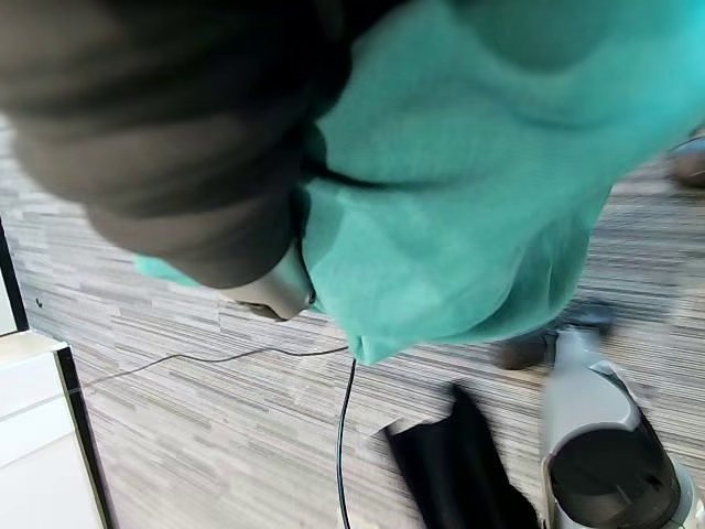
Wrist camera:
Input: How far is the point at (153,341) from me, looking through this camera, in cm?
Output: Around 141.4 cm.
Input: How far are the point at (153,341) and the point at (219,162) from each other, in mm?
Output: The distance is about 1584 mm.
